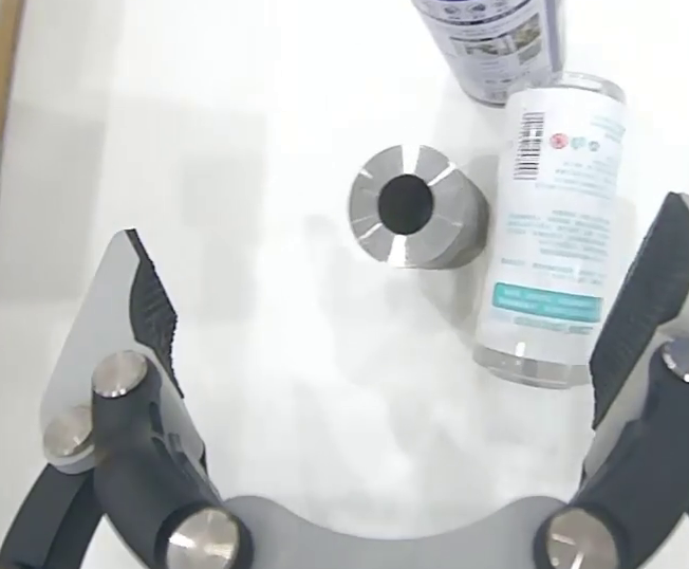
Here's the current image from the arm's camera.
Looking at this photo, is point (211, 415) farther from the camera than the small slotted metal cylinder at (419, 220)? yes
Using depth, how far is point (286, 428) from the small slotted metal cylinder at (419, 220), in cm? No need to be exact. About 11 cm, straight-line.
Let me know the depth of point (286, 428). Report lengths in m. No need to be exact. Point (286, 428) sits about 0.23 m away.
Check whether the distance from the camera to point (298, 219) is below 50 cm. yes
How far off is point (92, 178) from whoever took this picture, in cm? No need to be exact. Roughly 28 cm from the viewpoint.
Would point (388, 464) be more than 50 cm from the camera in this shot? no
